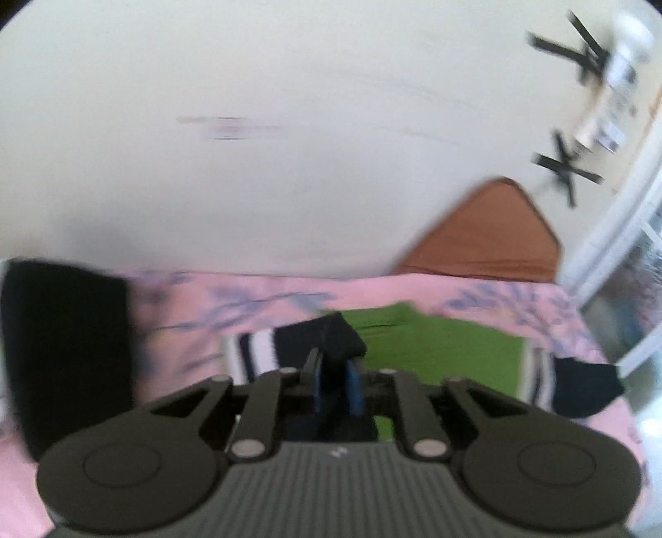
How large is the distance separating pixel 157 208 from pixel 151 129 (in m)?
0.098

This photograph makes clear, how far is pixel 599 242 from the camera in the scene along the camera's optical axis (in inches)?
19.03

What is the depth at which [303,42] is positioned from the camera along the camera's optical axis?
20.8 cm

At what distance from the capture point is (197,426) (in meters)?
0.063

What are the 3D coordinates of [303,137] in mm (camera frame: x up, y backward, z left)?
(144, -282, 34)

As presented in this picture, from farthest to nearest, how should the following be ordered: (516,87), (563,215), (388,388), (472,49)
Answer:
1. (563,215)
2. (516,87)
3. (472,49)
4. (388,388)

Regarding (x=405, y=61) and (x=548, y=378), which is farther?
(x=548, y=378)

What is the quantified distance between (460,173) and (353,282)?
212mm

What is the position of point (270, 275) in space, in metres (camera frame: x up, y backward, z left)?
(0.009, -0.422, 0.093)

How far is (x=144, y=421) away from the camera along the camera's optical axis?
0.060 m

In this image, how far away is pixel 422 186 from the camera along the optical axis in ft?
1.164

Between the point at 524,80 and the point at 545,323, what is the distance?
400mm

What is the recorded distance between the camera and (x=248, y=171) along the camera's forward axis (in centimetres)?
29.9

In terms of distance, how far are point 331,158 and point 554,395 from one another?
454 millimetres

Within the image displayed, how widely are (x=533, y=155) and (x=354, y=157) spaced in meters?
0.254

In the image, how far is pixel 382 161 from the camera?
32.0 centimetres

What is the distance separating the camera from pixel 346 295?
42.6 centimetres

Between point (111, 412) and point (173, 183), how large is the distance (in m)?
0.246

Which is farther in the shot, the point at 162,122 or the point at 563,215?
the point at 563,215

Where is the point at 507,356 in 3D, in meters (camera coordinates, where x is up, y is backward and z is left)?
(-0.109, -0.389, -0.247)

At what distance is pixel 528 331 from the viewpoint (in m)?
0.434

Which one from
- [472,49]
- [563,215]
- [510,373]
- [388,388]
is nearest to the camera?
[388,388]
